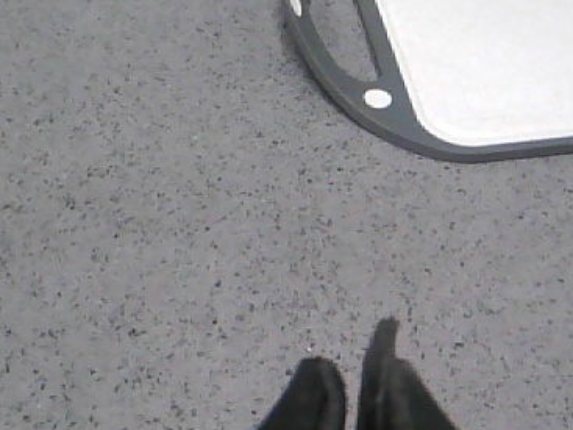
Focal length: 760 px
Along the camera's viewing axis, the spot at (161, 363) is 318 millimeters out.
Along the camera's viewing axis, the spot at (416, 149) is 396 millimeters out.
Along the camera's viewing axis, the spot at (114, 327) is 330 millimeters out.
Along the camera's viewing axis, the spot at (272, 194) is 380 millimeters out.
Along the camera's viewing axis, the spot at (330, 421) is 102 millimeters out.
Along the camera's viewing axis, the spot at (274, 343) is 322 millimeters out.
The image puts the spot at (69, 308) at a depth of 337 millimeters.
